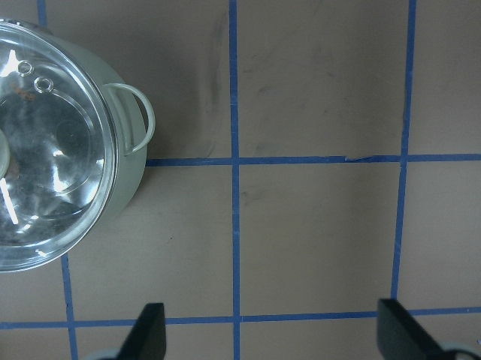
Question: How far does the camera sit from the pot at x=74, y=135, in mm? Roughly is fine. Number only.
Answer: 425

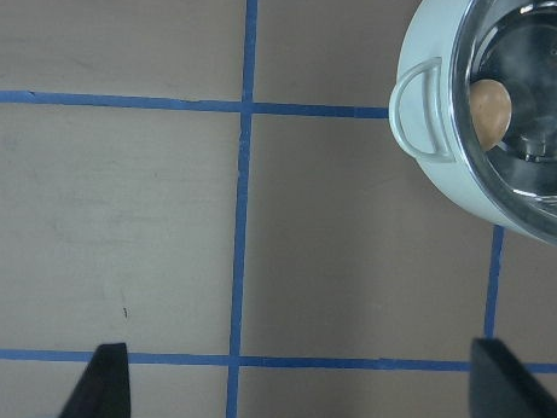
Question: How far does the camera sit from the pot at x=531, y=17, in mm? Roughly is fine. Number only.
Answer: 461

